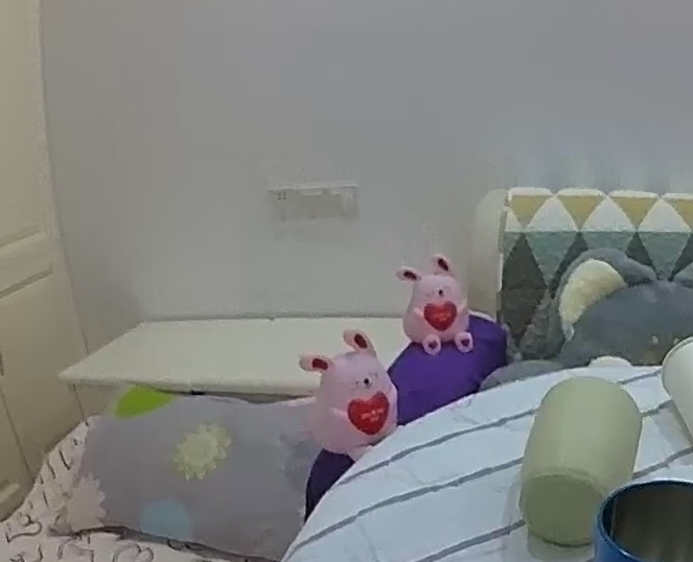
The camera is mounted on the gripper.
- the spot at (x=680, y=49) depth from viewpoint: 1.15 metres.
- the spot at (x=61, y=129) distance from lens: 1.88 metres.
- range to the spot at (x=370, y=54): 1.43 metres.
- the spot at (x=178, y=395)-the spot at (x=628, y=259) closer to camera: The spot at (x=628, y=259).
